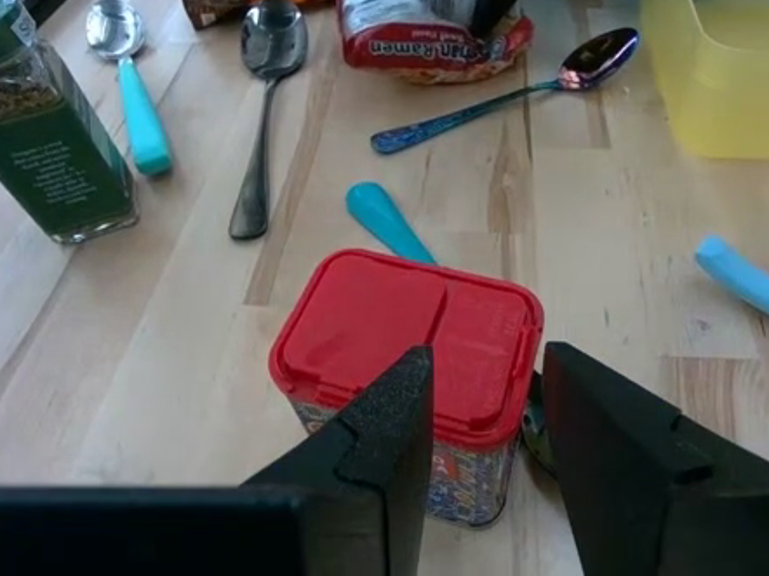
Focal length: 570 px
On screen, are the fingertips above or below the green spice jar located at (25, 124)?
below
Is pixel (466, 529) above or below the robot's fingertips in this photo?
below
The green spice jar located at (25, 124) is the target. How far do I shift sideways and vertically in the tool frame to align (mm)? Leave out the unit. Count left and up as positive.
+180, +33
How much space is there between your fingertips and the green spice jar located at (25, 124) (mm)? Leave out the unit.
229
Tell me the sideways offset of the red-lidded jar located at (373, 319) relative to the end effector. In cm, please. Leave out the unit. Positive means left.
+2.7
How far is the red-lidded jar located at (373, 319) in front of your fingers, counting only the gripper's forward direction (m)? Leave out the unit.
0.037
